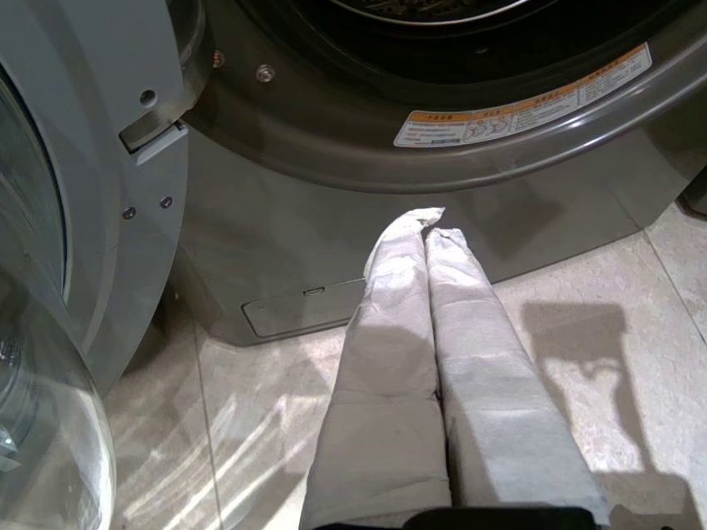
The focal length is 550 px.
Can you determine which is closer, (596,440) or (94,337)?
(94,337)

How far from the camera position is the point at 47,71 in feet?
0.696

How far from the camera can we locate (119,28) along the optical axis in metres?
0.226

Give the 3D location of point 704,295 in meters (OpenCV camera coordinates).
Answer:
(0.517, 0.045, 0.776)

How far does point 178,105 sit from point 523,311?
0.614 metres

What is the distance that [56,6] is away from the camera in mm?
203

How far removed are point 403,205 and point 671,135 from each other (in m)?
0.311

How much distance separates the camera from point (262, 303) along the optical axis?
2.047 feet

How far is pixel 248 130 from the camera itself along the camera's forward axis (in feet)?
1.308

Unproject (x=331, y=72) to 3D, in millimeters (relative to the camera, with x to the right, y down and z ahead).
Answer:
(-16, -141, 402)

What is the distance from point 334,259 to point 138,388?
34.9cm

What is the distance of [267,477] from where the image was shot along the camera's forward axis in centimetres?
67.4

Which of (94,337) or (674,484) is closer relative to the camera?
(94,337)

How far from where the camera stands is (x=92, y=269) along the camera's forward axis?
0.284 meters

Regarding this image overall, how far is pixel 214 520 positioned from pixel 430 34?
0.593 metres

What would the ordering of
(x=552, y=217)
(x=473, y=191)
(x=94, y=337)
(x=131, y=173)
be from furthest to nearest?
(x=552, y=217), (x=473, y=191), (x=94, y=337), (x=131, y=173)

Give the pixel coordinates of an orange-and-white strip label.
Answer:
(523, 99)

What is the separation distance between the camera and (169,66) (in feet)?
0.832
